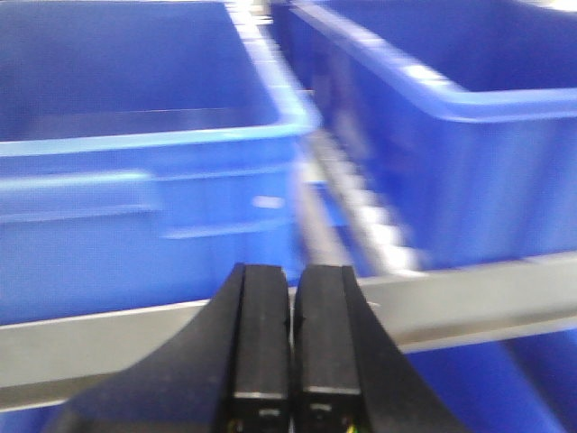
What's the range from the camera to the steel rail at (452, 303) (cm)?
Roughly 40.7 cm
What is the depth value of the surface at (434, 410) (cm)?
Roughly 6.8 cm
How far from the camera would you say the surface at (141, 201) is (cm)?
Roughly 30.1 cm
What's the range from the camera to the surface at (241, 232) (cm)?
Roughly 33.5 cm
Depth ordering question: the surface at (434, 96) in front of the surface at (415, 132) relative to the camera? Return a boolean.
True
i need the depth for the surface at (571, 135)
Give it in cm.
Roughly 32.8 cm
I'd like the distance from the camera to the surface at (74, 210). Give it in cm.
Roughly 29.2 cm
